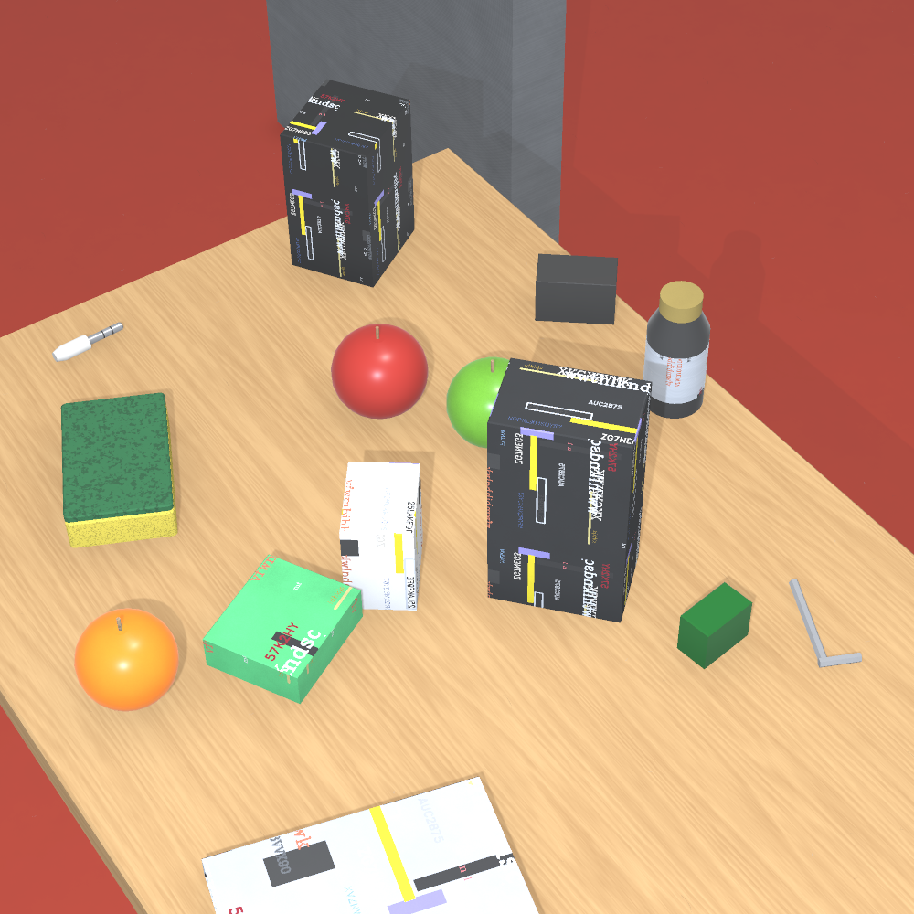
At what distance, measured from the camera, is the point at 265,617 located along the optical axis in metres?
1.269

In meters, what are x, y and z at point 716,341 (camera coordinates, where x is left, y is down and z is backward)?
(-0.372, -0.166, -2.844)

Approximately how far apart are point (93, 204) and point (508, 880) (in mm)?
2131

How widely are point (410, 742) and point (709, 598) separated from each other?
0.212 m

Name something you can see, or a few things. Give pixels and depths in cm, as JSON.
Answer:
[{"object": "block", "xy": [714, 625], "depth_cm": 125.1}, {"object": "box", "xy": [348, 182], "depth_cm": 147.1}]

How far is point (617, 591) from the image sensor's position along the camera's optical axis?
4.186 ft

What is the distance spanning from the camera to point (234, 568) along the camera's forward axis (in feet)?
4.380

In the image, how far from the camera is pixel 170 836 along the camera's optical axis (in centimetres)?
118.6

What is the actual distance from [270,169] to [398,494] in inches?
76.40

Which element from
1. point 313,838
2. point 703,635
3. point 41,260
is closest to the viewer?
point 313,838

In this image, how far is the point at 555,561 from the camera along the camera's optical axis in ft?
4.170

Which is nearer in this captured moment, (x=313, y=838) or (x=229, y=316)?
(x=313, y=838)

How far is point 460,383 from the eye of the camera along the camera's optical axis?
138.3 cm

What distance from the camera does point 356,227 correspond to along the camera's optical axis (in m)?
1.499

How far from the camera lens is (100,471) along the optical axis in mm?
1356

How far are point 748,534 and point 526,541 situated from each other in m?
0.177

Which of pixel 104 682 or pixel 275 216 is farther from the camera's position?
pixel 275 216

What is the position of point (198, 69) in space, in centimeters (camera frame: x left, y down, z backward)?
(43.5, -65.4, -333.8)
